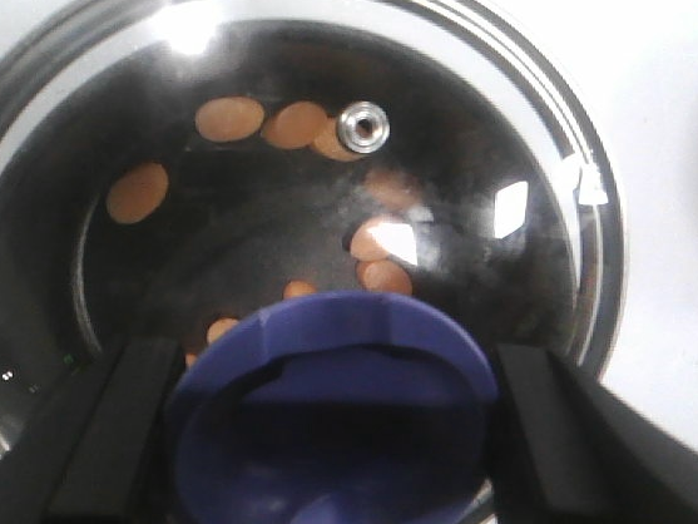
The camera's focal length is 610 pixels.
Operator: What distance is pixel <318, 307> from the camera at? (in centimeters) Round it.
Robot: 10cm
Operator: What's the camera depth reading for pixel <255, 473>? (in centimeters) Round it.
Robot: 11cm
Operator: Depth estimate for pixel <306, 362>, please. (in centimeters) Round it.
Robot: 10cm
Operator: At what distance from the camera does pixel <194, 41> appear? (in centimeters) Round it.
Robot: 21cm
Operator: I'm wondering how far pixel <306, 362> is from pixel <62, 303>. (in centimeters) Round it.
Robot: 16cm
